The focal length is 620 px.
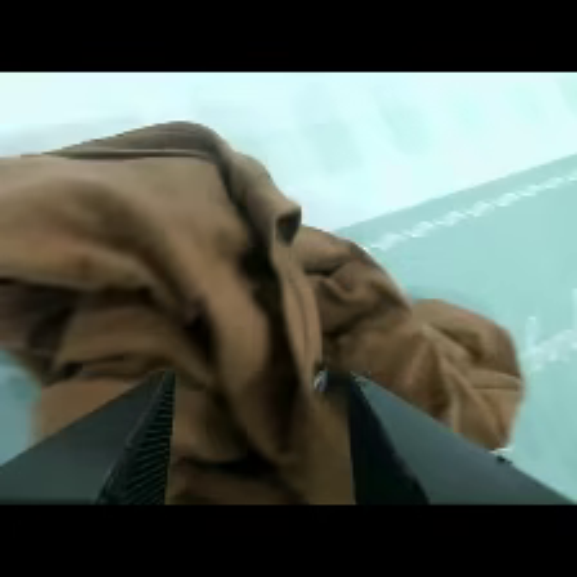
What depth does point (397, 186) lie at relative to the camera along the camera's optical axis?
45.6 cm

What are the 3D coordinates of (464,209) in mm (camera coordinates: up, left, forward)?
(69, -152, 479)

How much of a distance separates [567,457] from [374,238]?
0.21m

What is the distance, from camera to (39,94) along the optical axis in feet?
1.15

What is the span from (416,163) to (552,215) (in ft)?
0.47

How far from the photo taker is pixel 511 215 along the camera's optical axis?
0.50 metres

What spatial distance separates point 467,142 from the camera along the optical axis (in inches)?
19.94

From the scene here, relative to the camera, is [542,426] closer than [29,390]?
No

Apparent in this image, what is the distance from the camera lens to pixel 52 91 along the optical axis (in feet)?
1.17

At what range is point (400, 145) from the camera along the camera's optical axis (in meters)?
0.47

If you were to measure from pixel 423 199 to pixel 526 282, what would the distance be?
0.350ft

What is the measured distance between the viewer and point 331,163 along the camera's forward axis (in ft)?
1.42

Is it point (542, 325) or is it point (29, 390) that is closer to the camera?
point (29, 390)

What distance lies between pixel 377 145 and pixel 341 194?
0.06 metres

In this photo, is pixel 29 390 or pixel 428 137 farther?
pixel 428 137

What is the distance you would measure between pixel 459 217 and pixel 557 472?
0.20 metres

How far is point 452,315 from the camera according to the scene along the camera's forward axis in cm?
41.7

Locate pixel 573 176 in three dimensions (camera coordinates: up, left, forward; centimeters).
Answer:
(10.9, -27.2, 55.4)

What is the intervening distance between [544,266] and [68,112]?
0.38 m

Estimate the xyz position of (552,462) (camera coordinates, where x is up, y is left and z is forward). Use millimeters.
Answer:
(-115, -199, 434)

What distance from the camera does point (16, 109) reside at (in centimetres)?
34.2
